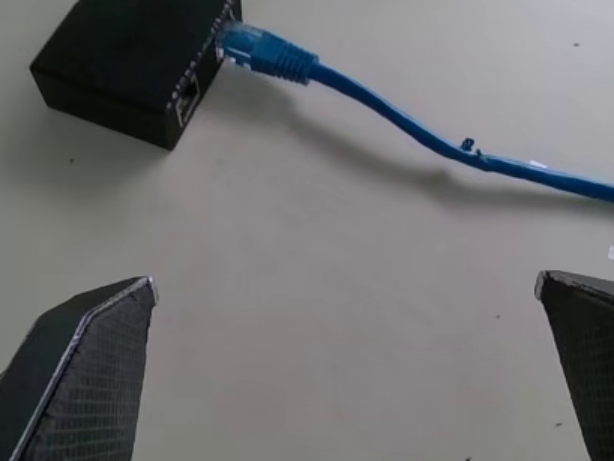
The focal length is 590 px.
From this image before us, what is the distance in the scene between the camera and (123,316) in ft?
0.283

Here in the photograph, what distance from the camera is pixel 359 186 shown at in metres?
0.191

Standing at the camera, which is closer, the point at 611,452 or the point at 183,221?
the point at 611,452

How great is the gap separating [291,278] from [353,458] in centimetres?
5.4

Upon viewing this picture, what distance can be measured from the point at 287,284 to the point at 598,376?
0.339 feet

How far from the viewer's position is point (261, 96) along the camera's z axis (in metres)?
0.204

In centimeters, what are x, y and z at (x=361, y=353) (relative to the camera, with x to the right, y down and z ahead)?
(1.5, 3.5, 16.5)

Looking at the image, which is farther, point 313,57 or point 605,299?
point 313,57

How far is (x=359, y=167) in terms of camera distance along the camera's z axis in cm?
19.4

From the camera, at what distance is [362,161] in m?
0.195

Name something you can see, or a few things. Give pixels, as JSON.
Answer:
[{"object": "blue Ethernet cable", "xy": [428, 135]}]

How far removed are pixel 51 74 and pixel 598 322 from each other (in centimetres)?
16.3

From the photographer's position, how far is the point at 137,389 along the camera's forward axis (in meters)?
0.092

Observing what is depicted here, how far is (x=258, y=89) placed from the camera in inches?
8.06

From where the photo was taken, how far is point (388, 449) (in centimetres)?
15.2

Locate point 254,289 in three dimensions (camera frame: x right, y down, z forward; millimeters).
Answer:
(-15, 17, 174)

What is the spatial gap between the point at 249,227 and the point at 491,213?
7.6 centimetres
